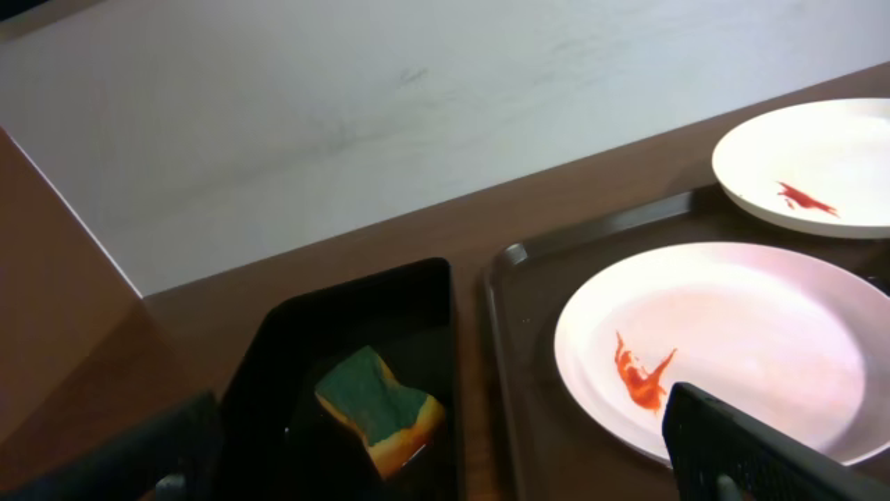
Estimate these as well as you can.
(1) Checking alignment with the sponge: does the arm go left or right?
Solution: left
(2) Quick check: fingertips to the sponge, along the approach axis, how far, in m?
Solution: 0.156
